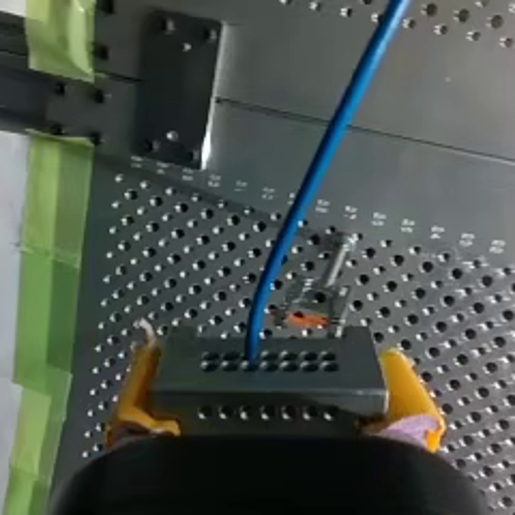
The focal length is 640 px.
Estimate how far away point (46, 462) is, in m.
0.566
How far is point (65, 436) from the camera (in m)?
0.554
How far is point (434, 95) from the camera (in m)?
0.416
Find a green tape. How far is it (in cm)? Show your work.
Location: (56, 63)
Edges: (28, 40), (93, 40)
Size in pixels = 93 − 28 = 65 px
Physical size ≈ 4.7 cm
Distance from the camera = focal length × physical size ÷ size in pixels = 640 × 4.7 ÷ 65 = 46.3 cm
